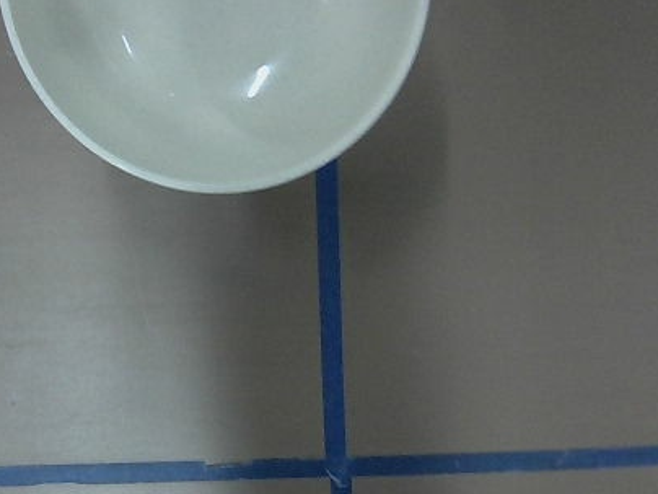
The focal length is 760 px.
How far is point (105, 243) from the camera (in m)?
0.34
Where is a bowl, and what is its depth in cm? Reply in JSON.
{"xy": [214, 13], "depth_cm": 32.2}
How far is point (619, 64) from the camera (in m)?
0.33
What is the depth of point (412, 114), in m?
0.34
